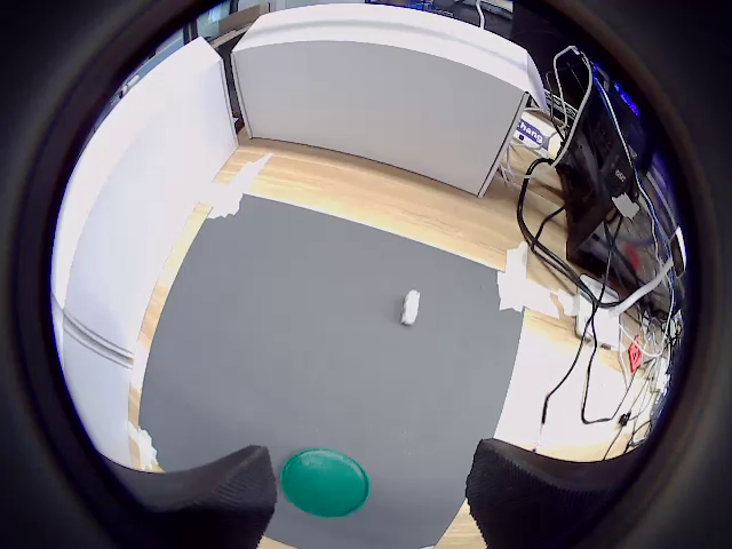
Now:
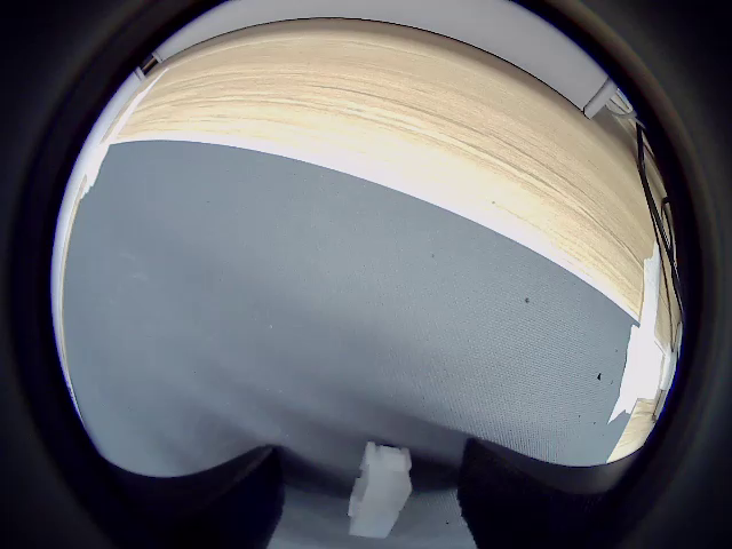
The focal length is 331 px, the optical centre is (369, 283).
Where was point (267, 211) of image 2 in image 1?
[373, 242]
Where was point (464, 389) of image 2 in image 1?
[429, 284]
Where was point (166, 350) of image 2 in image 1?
[336, 281]
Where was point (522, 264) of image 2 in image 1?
[441, 254]
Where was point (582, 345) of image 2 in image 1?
[468, 275]
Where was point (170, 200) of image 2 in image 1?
[332, 235]
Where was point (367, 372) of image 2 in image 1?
[404, 279]
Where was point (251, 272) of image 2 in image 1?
[370, 257]
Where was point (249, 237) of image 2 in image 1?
[368, 248]
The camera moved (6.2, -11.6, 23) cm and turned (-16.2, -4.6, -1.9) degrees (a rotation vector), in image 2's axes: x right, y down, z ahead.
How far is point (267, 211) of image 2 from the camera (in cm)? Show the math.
Match in image 1: (373, 242)
Lens distortion: too large to triangulate
Depth by eye ≈ 8.6 cm
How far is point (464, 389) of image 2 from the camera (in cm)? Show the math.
Match in image 1: (429, 284)
Lens distortion: too large to triangulate
Depth by eye ≈ 7.9 cm
